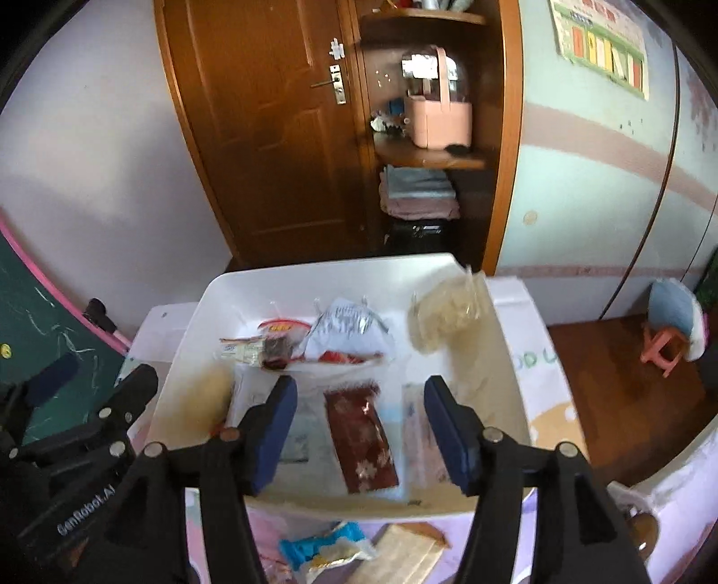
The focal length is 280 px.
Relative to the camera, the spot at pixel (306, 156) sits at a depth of 45 in.
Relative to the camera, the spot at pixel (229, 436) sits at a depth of 3 in.
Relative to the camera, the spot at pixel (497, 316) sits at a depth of 9 in.
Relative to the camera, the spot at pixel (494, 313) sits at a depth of 9 in.
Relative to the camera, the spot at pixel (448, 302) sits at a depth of 11 in.
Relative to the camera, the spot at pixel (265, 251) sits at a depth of 62 in.
